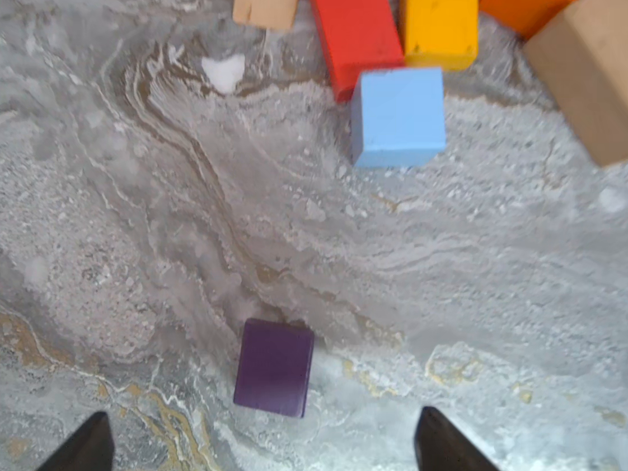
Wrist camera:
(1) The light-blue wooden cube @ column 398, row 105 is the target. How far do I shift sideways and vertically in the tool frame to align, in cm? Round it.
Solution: 5 centimetres to the right, 6 centimetres up
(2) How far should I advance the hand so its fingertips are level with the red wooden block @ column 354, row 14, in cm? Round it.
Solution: 12 centimetres
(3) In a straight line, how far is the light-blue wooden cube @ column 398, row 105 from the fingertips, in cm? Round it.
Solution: 11 centimetres
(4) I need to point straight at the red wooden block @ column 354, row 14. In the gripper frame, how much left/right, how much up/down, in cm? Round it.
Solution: 4 centimetres to the right, 9 centimetres up
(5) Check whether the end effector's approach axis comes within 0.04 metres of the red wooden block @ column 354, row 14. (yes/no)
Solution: no
